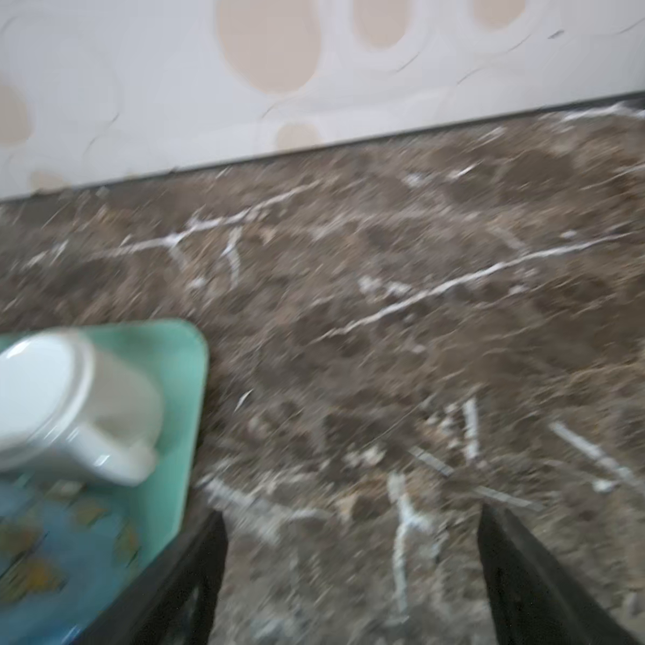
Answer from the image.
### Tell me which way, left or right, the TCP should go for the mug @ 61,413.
Easy: left.

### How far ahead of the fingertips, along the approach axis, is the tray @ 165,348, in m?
About 0.205 meters, forward only.

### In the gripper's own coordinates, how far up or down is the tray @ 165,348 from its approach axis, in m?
The gripper should go 0.071 meters down.

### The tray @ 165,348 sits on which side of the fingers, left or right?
My answer: left.

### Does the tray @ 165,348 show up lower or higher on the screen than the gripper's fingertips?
The tray @ 165,348 is higher in the image.

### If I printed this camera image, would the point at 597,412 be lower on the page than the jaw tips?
No.

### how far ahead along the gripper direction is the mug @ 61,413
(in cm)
Still 10.1 centimeters.

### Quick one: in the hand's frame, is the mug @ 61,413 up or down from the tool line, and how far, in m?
Go 0.051 meters down.

